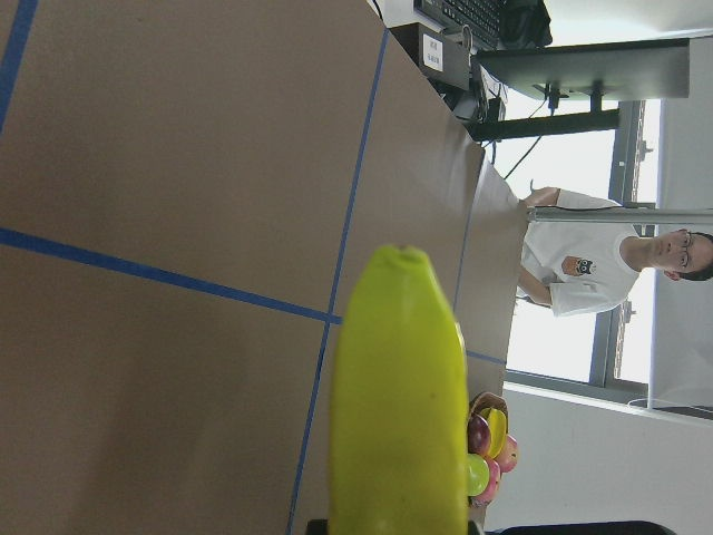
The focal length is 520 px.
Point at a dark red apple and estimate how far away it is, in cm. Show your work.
Pixel: (479, 431)
Endpoints: (479, 416), (479, 454)
Apparent span = 454 - 416 = 38 px
Real span ≈ 7.5 cm
Distance from the camera = focal length × real span / apparent span = 520 × 7.5 / 38 = 102.6 cm
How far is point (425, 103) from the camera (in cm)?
80.5
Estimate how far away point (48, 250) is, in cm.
35.3
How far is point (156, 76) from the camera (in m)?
0.412
